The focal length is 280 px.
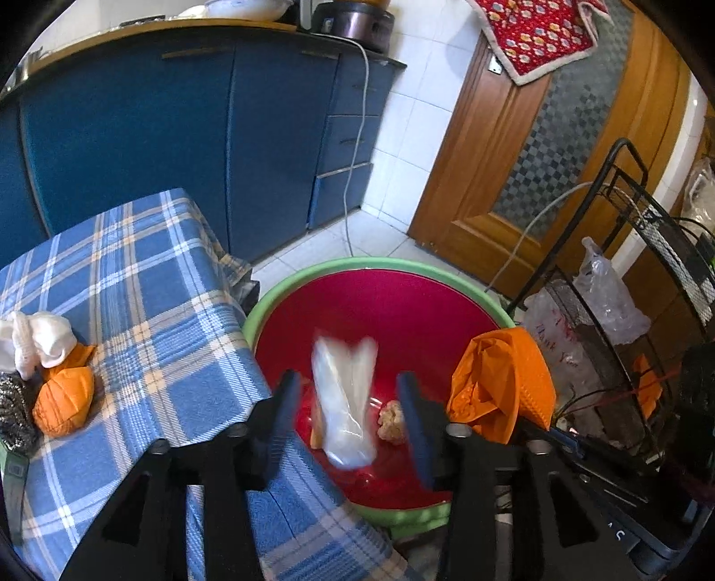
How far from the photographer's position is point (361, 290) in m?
0.295

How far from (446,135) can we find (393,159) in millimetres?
301

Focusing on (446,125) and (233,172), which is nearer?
(233,172)

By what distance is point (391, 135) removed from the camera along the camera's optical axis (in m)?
1.053

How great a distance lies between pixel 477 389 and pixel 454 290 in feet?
0.527

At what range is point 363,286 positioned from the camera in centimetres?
29.2

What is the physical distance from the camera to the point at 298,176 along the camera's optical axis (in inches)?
33.71

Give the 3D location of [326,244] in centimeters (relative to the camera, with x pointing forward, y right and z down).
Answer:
(113.3, -10.3, -25.5)

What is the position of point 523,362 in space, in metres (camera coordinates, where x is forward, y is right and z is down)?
(0.122, 0.090, 0.030)

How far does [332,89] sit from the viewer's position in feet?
2.220

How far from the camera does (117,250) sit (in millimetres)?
179

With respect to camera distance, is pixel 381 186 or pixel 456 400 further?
pixel 381 186

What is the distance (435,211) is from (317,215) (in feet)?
1.646

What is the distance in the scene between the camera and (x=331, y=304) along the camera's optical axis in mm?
288

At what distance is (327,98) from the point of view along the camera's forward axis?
2.291ft

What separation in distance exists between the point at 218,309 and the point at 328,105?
85.6cm

